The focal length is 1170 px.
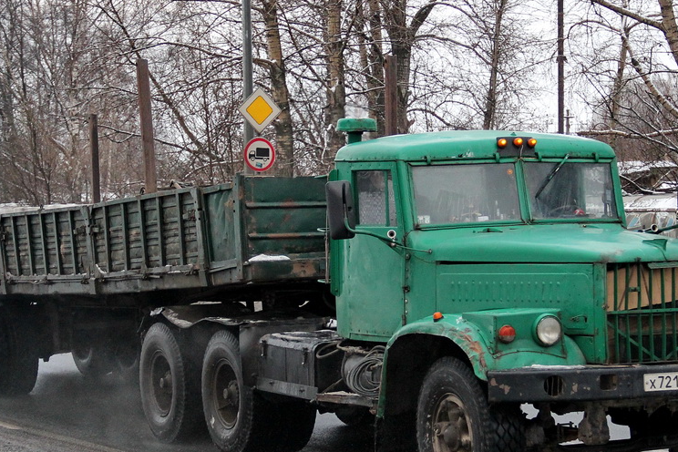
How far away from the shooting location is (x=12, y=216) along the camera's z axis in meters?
12.2

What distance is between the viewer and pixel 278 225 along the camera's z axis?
29.1 feet

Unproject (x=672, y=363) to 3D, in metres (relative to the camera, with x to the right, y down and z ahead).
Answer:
(1.83, 0.75, 6.33)

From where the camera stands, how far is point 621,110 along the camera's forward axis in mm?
24385

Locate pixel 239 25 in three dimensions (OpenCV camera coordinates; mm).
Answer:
(-2010, -4032, 23672)

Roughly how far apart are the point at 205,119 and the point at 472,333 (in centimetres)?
1880

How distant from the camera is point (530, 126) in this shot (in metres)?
25.3

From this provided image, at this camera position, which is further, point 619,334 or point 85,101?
point 85,101

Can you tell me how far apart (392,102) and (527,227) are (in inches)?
468

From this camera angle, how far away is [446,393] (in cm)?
661

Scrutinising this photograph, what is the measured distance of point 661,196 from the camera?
70.1 feet

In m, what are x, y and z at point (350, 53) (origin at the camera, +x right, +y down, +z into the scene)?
(0.23, -3.49, 23.67)

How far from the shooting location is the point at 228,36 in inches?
926

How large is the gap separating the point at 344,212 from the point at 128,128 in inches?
1009

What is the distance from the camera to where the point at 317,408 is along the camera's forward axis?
28.9 feet

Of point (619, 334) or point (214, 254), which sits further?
point (214, 254)

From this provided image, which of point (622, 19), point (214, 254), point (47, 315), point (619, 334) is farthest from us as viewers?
point (622, 19)

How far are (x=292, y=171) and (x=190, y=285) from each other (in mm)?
14003

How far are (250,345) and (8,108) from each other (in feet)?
131

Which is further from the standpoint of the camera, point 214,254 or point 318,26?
point 318,26

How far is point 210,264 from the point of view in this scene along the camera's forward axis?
9.14m

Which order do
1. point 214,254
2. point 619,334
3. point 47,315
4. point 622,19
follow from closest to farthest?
point 619,334, point 214,254, point 47,315, point 622,19

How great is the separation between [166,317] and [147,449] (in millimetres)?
1158
